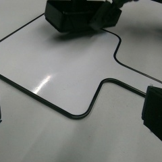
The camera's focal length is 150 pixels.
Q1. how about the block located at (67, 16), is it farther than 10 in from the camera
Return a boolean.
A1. false

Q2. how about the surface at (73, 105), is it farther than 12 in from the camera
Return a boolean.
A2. false

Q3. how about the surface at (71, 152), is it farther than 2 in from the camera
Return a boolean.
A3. true

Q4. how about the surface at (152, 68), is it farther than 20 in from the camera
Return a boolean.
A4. false

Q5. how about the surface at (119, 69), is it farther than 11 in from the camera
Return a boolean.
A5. false

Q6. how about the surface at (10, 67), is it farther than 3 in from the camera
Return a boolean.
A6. true

